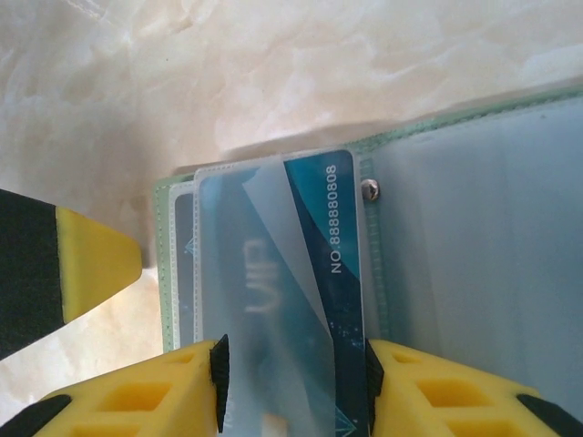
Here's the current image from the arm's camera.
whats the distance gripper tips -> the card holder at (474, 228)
0.057 m
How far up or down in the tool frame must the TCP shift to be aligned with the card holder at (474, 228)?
0.032 m up
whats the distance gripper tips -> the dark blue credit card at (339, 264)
0.027 m
